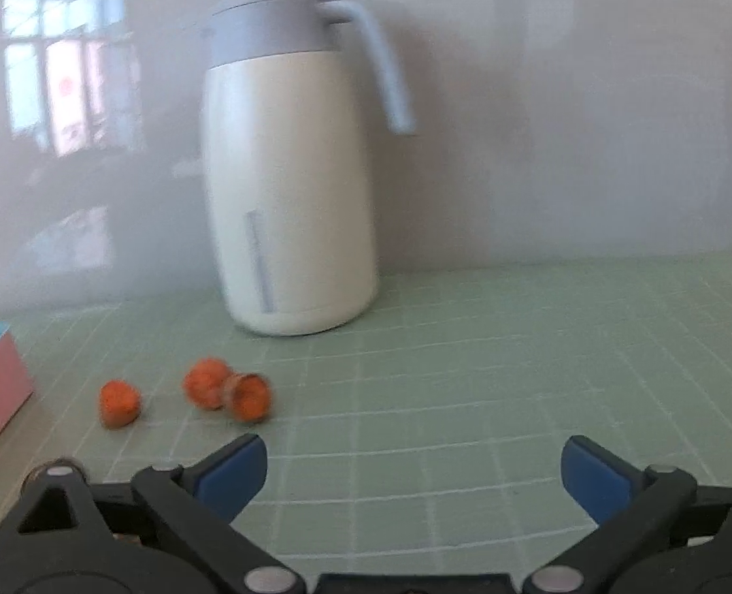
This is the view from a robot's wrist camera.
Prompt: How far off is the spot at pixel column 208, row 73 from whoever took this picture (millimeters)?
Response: 325 mm

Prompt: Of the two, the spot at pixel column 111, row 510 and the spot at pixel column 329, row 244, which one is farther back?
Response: the spot at pixel column 329, row 244

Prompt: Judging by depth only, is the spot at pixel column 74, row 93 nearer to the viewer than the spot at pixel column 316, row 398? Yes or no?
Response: no

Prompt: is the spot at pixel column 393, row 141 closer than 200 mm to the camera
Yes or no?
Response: no

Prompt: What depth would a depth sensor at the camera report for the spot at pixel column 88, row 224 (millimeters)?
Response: 472 mm

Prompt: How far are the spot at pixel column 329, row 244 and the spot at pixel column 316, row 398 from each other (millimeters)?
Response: 113 mm

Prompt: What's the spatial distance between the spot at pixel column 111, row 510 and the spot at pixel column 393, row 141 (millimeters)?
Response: 402 mm

